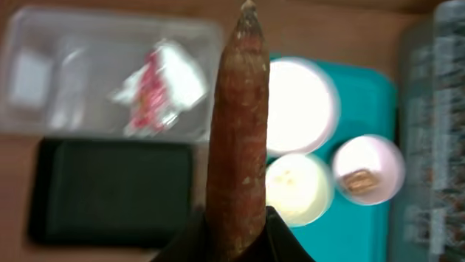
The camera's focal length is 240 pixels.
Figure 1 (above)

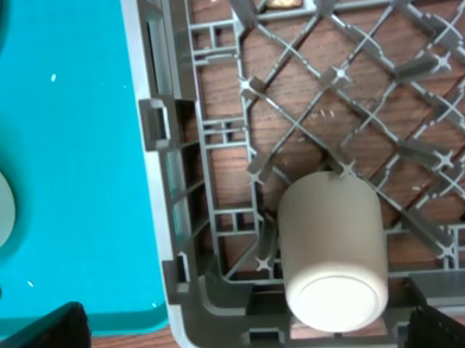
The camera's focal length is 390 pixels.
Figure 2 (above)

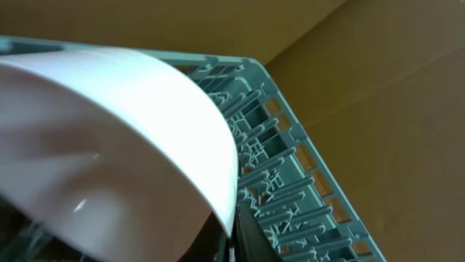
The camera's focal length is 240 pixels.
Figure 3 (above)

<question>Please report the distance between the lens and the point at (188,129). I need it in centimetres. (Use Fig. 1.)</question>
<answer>45.5 cm</answer>
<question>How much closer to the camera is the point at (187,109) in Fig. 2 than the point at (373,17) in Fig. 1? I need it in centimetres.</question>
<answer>21.9 cm</answer>
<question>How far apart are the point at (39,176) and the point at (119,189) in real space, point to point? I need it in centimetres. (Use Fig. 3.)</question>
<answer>4.5 cm</answer>
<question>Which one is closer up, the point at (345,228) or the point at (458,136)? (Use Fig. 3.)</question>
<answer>The point at (345,228)</answer>
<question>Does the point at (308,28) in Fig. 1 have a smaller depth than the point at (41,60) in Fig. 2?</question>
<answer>Nope</answer>
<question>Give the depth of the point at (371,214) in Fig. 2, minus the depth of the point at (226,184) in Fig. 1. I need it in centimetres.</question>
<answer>16.3 cm</answer>
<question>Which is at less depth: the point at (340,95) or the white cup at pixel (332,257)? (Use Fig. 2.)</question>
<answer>The white cup at pixel (332,257)</answer>
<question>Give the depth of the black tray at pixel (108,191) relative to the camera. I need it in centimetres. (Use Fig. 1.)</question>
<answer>43.2 cm</answer>
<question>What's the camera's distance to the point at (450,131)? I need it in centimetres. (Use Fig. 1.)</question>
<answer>38.0 cm</answer>
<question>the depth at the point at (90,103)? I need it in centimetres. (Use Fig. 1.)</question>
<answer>45.1 cm</answer>
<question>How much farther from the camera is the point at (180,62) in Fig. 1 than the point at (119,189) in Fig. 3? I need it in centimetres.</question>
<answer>27.0 cm</answer>
